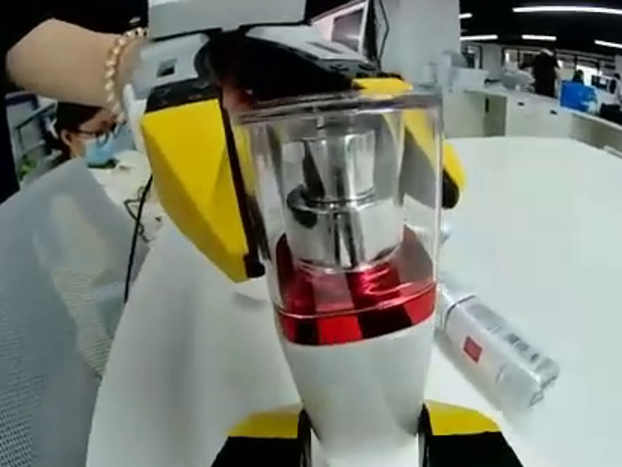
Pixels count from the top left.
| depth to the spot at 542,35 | 3.691 meters. |
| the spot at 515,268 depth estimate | 0.258 meters. |
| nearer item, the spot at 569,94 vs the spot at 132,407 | The spot at 132,407. |
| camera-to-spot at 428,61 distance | 3.790 meters. |
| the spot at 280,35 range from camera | 0.131 meters. |
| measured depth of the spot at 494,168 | 0.519 meters. |
